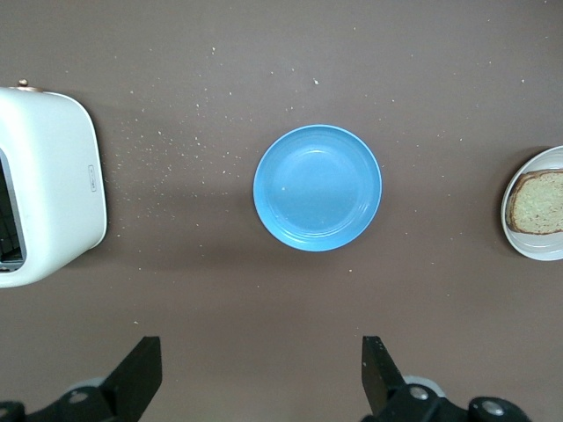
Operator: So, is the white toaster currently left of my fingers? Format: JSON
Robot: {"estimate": true}
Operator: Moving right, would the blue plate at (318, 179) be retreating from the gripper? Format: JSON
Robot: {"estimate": true}
